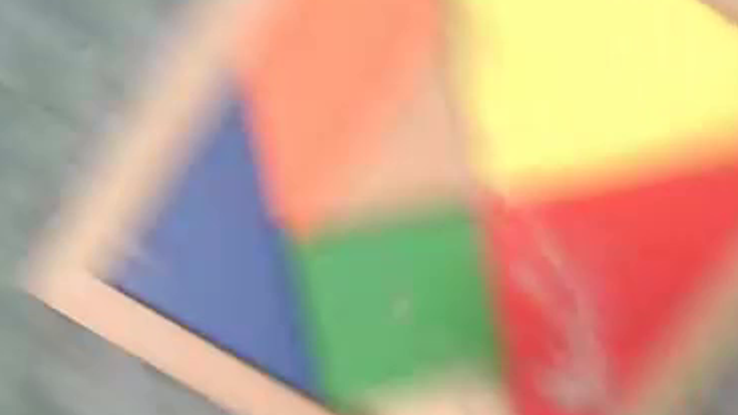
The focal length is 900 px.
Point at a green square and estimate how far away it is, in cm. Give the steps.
Position in the image: (396, 293)
Opposite edges: (305, 324), (486, 291)
Span in pixels = √((486 − 305)² + (324 − 291)²) = 184 px
Actual span ≈ 3.5 cm
Depth = focal length × actual span / span in pixels = 900 × 3.5 / 184 = 17.1 cm
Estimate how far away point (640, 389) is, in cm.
17.6
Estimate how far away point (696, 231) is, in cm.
17.0
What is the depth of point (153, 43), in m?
0.17
